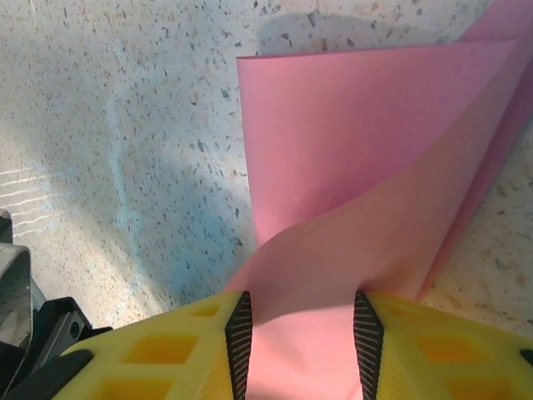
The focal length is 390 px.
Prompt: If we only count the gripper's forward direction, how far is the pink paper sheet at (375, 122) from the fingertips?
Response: 0.016 metres

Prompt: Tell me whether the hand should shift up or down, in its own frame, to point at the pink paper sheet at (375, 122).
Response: up

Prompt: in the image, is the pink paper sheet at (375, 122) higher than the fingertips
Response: yes

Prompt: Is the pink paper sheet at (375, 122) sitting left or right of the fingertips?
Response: right

